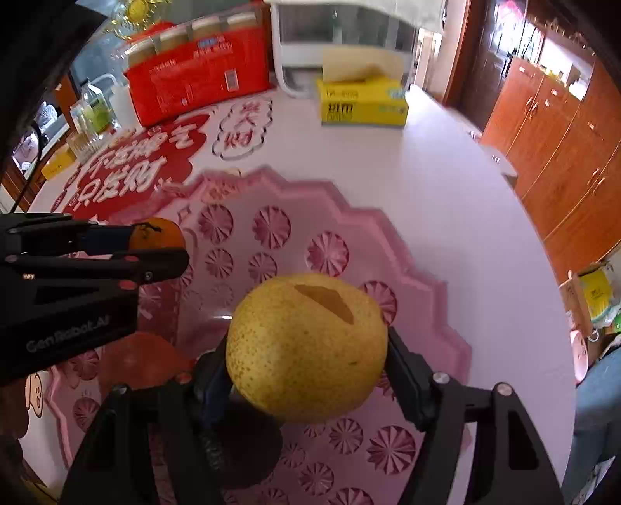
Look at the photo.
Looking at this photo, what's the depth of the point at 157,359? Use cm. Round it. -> 11 cm or so.
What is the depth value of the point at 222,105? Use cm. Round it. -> The point at 222,105 sits about 36 cm away.
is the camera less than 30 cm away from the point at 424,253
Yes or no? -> yes
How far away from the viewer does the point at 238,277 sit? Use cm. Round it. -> 17 cm.
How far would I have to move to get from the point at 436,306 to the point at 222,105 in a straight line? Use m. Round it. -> roughly 0.49 m
